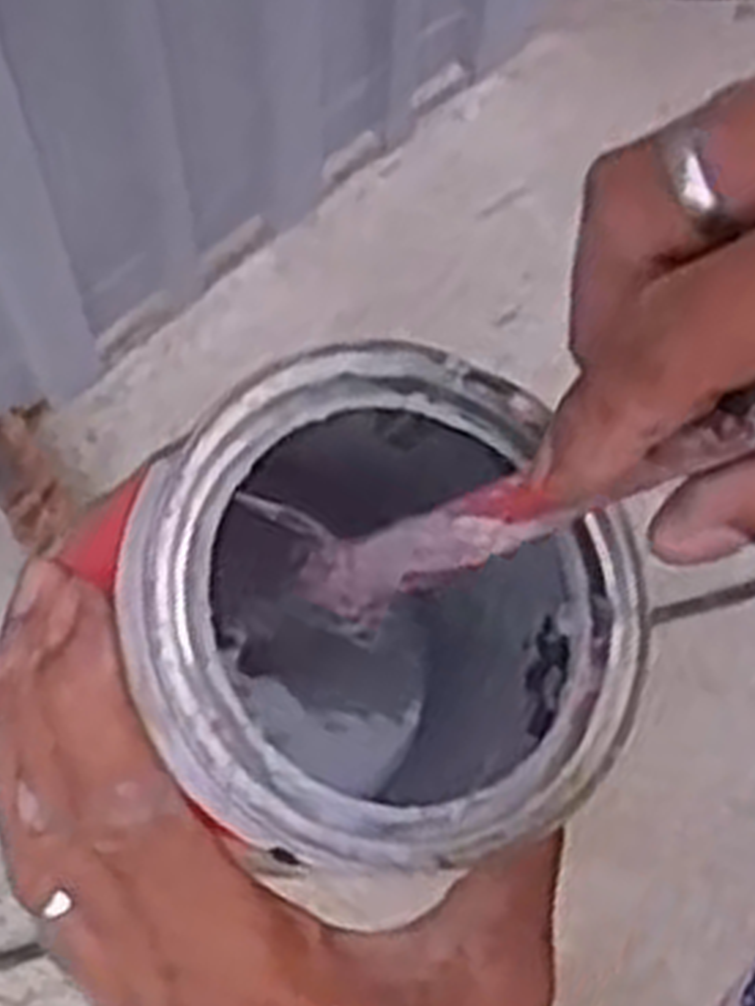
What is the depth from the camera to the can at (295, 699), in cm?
39.4
